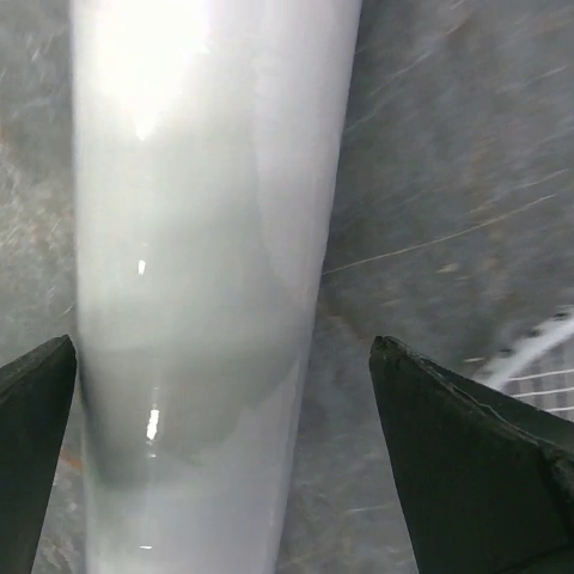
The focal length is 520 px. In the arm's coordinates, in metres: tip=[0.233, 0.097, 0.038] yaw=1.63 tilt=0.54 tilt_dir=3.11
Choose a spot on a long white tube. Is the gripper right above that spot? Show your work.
Long white tube: pixel (211, 78)
Where the gripper would land: (222, 346)
Gap right in the image ~ -0.003 m
Gap up in the image ~ 0.071 m
Image right, in the arm's axes = (cos(yaw), sin(yaw)) = (cos(1.63), sin(1.63)) = (-0.059, 0.998)
Image up, in the arm's axes = (-sin(yaw), cos(yaw)) = (-0.998, -0.059)
Move = gap right * image right + gap up * image up = -0.003 * (-0.059, 0.998) + 0.071 * (-0.998, -0.059) = (-0.071, -0.007) m
Target = tip + move = (0.233, 0.097) + (-0.071, -0.007) = (0.162, 0.090) m
Distance to move = sqrt((-0.071)**2 + (-0.007)**2) = 0.071 m
Lined up (within 0.02 m)? 0.071 >= 0.02, so no
